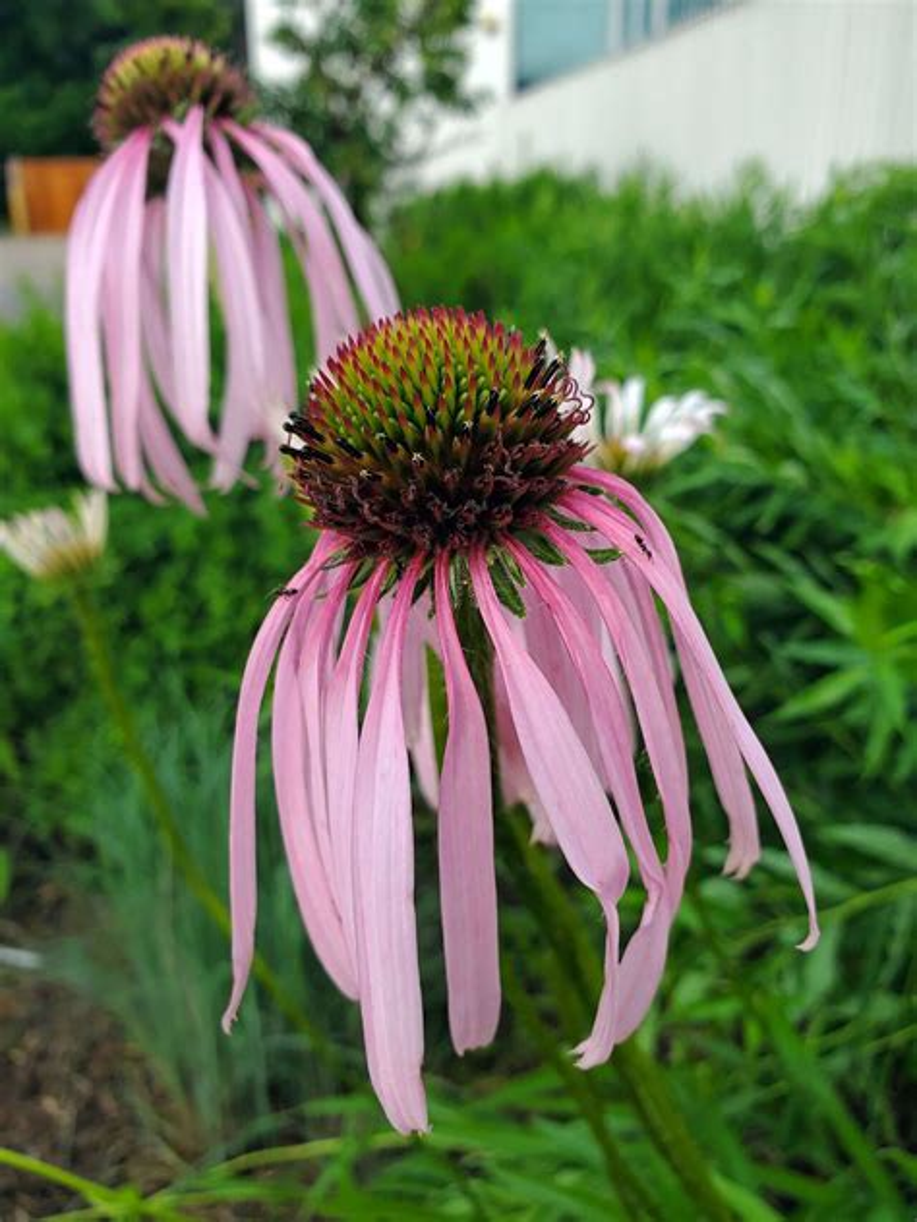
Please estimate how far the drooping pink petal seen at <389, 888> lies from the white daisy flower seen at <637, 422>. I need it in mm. approx. 181 mm
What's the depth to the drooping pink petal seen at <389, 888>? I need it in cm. approx. 19.4 cm
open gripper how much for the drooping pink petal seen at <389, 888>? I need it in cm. approx. 0.6 cm
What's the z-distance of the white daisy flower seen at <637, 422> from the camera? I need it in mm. approx. 357 mm
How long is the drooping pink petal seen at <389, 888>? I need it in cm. approx. 6.2 cm
